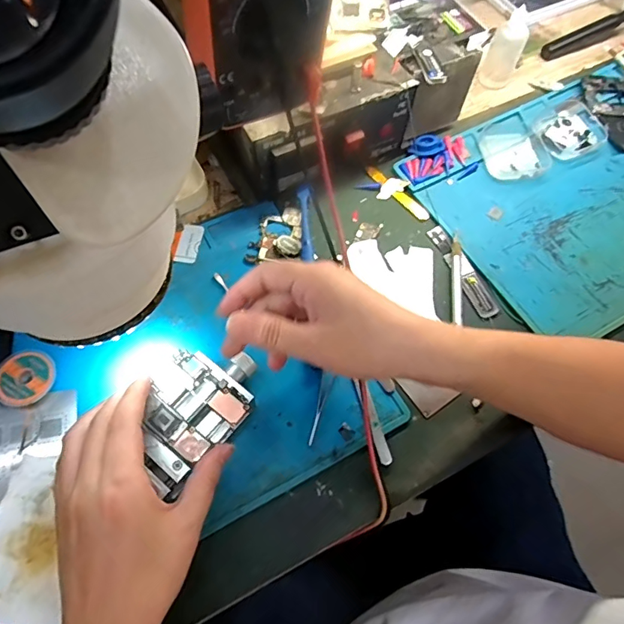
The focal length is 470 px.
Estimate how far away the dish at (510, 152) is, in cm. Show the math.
Edges: (489, 124), (531, 178)
Real size ≈ 7.2 cm
Size in pixels = √((531 - 489)² + (178 - 124)²) = 68 px
Distance from the camera = focal length × real size / size in pixels = 470 × 7.2 / 68 = 49.8 cm
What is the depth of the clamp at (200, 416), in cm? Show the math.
Edges: (178, 349), (178, 497)
Real size ≈ 10.6 cm
Size in pixels = 497 - 349 = 148 px
Distance from the camera = focal length × real size / size in pixels = 470 × 10.6 / 148 = 33.7 cm
